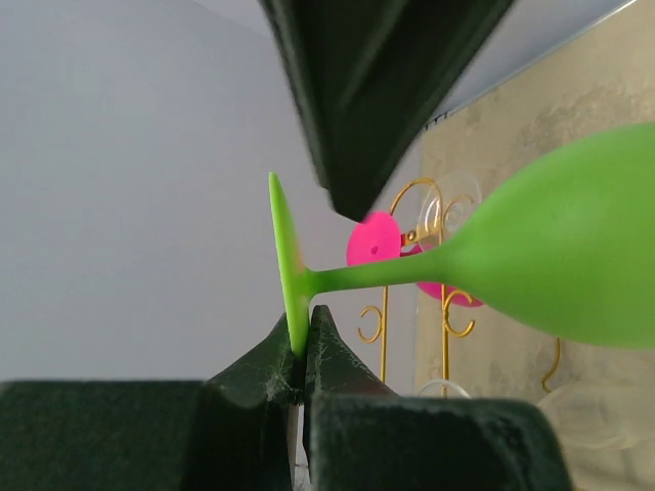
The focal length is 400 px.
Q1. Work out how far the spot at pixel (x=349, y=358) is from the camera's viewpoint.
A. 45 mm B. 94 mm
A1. B.

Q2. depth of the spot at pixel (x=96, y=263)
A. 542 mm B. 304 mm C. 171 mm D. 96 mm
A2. A.

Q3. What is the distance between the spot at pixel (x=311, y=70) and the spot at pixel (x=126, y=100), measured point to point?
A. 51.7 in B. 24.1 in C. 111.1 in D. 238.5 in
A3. B.

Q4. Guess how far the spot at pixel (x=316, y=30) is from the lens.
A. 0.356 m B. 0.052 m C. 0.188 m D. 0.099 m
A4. D.

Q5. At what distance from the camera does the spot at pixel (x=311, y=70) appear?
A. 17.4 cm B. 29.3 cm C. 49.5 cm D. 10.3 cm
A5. D.

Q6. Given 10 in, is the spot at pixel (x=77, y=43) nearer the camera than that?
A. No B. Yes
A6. A.

